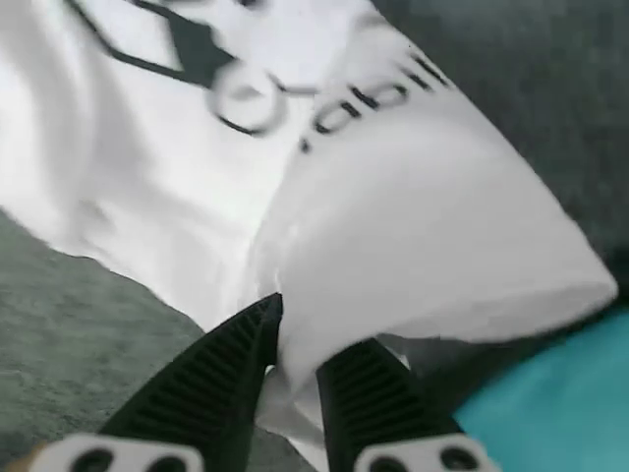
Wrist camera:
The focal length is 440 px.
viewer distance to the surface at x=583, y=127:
7in
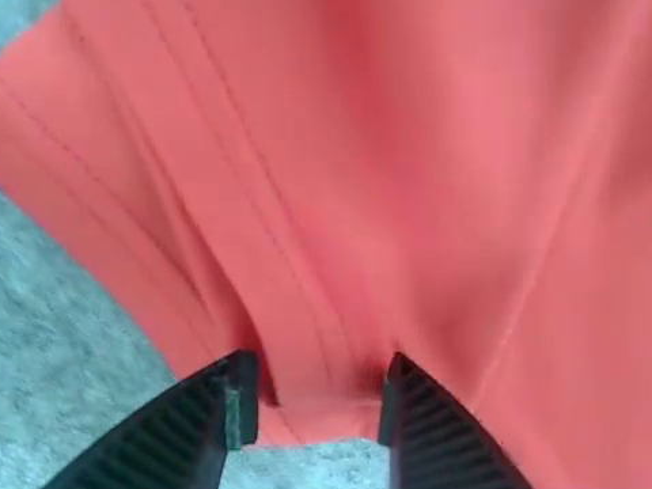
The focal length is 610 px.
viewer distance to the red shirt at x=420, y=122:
4in
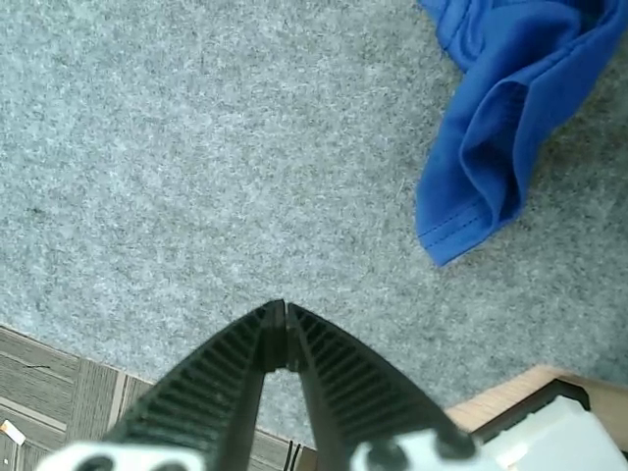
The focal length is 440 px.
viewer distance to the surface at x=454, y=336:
8in
